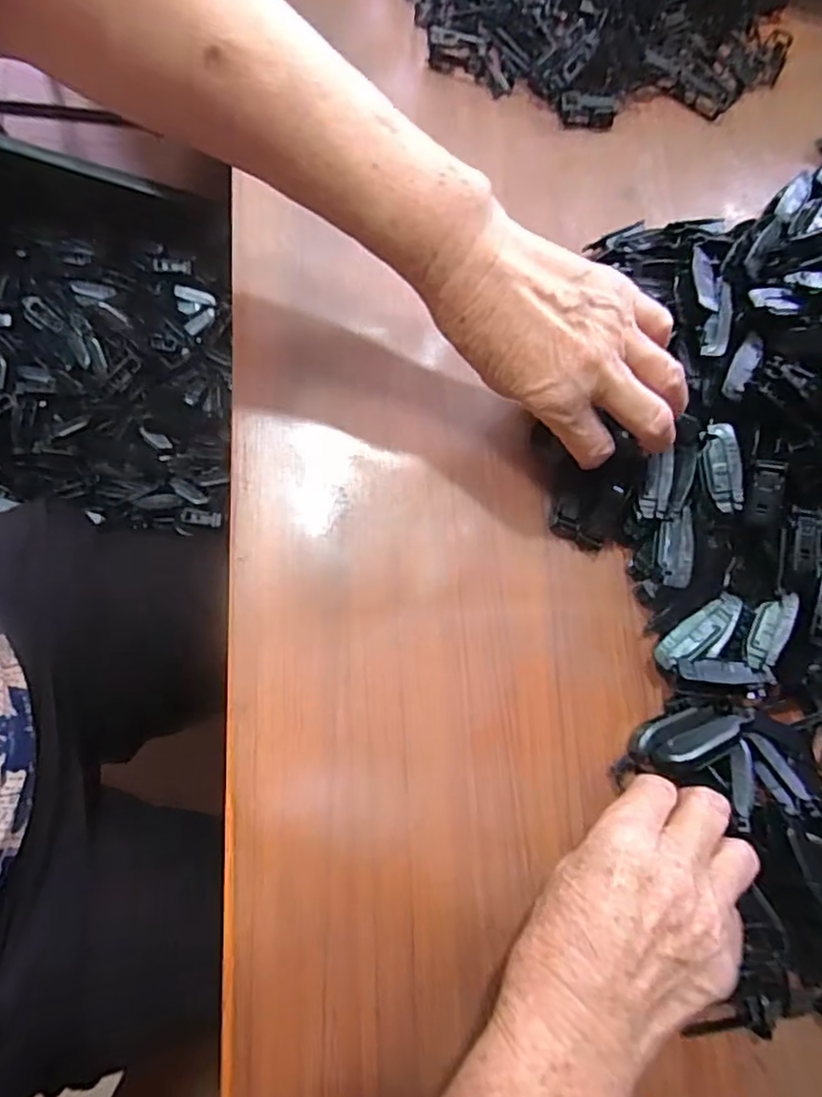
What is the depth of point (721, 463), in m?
0.332
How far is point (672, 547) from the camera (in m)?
0.336
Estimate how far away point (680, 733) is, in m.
0.321
